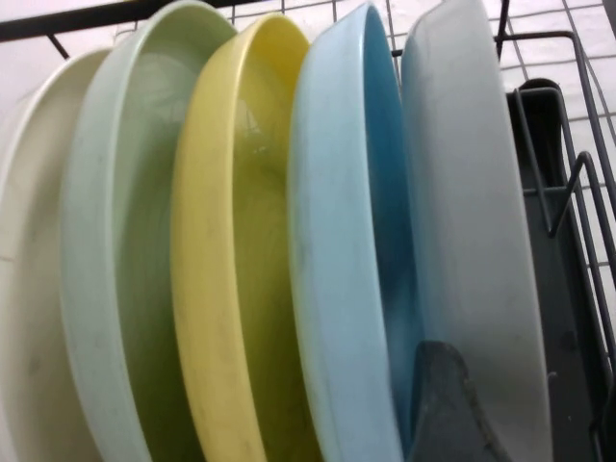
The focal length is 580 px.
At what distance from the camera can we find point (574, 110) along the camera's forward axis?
389 mm

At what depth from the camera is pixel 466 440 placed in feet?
0.26

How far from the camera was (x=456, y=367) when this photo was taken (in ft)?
0.33

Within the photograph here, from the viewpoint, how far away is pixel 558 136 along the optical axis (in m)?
0.38

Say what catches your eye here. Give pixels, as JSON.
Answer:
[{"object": "blue plate", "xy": [336, 240]}, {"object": "grey-white plate", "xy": [471, 211]}]

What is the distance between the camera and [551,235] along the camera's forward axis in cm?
34.0
